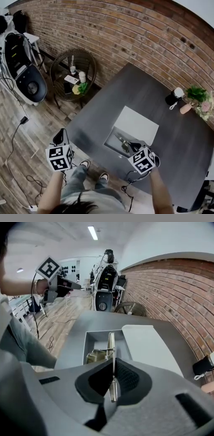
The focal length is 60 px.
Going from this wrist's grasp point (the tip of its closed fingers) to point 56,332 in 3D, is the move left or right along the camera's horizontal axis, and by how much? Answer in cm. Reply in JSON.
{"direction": "left", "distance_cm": 105.6}

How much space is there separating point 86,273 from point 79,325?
180.98 inches

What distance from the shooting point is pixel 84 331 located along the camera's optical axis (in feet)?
0.933

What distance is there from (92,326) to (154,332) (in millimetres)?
276

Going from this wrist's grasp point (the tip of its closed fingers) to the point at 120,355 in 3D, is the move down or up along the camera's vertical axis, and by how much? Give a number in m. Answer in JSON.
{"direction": "down", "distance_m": 0.045}

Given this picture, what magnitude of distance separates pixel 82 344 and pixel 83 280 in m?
4.683

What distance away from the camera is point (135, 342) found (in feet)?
0.578

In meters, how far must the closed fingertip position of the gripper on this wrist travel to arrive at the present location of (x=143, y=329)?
0.175

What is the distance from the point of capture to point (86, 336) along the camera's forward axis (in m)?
0.206

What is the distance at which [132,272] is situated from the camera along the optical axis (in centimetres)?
141.7

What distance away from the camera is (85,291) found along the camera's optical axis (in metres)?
3.418

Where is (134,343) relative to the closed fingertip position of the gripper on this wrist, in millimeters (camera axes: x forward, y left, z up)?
(64, -73, 6)

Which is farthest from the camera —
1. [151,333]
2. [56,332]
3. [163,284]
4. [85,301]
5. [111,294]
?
[85,301]

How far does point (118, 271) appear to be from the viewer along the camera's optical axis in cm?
283.2

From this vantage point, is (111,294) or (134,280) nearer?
(111,294)

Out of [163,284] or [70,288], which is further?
[163,284]

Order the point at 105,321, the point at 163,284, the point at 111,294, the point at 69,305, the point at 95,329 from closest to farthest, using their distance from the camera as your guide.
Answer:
the point at 95,329 < the point at 105,321 < the point at 163,284 < the point at 111,294 < the point at 69,305

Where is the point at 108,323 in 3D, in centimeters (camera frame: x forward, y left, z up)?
(34.4, -0.8, 3.3)

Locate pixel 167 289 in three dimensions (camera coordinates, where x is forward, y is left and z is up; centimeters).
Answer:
(44.2, -67.3, 44.7)

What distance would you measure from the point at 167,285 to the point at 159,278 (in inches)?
8.42

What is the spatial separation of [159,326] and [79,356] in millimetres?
530

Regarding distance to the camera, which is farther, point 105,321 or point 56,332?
point 56,332

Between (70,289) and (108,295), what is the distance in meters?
0.930

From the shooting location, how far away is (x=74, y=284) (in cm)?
22.4

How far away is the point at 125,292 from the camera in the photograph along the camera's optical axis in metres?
2.028

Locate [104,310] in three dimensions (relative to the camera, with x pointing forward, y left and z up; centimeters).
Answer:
(121.1, 4.9, 37.4)

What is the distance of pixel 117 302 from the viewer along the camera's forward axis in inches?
81.29
